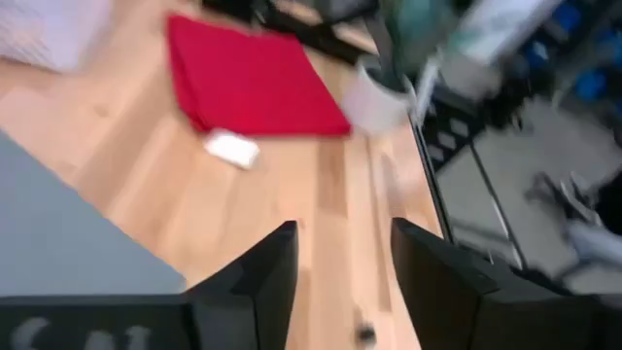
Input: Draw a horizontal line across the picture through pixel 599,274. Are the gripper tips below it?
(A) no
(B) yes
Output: A
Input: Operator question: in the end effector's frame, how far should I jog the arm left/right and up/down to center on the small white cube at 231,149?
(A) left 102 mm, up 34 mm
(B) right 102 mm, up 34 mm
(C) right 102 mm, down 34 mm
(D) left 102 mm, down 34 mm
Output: D
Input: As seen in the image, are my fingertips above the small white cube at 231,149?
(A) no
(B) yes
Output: A
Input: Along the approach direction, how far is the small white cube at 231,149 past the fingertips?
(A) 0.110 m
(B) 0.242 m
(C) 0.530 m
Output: B
